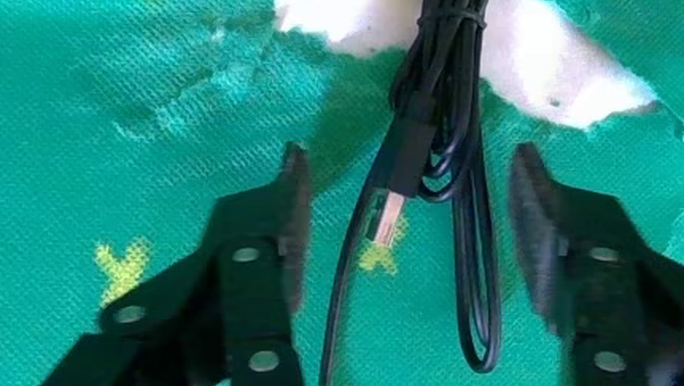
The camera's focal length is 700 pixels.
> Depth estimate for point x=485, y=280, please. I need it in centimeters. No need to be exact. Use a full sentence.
Relative to the camera, point x=485, y=280 sits at a depth of 19 centimeters.
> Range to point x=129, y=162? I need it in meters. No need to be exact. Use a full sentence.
Point x=129, y=162 lies at roughly 0.18 meters from the camera.
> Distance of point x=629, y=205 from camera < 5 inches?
nope
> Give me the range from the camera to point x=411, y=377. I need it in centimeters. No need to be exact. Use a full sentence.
The z-distance from the camera to point x=411, y=377 is 19 centimeters.
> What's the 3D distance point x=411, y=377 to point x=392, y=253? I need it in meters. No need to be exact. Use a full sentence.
The segment joining point x=411, y=377 and point x=392, y=253 has a length of 0.03 meters.
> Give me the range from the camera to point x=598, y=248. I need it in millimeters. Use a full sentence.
From where the picture was taken, point x=598, y=248 is about 119 millimeters away.
